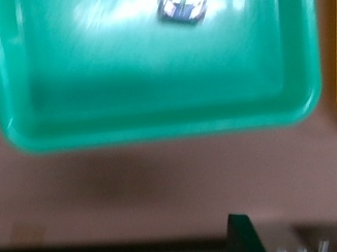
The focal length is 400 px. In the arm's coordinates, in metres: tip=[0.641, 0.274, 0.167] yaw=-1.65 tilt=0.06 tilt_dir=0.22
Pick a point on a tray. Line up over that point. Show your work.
Tray: at (34, 109)
Where the gripper would land: (128, 144)
Gap right in the picture: about -0.077 m
Gap up in the picture: about 0.026 m
Picture right, in the arm's axes = (cos(yaw), sin(yaw)) = (cos(-1.65), sin(-1.65)) = (-0.079, -0.997)
Picture up, in the arm's axes = (-sin(yaw), cos(yaw)) = (0.997, -0.079)
Move = gap right * picture right + gap up * picture up = -0.077 * (-0.079, -0.997) + 0.026 * (0.997, -0.079) = (0.032, 0.075) m
Target = tip + move = (0.641, 0.274) + (0.032, 0.075) = (0.673, 0.349) m
Distance to move = sqrt(0.032^2 + 0.075^2) = 0.082 m
Lined up before moving (within 0.02 m)? 0.082 >= 0.02, so no
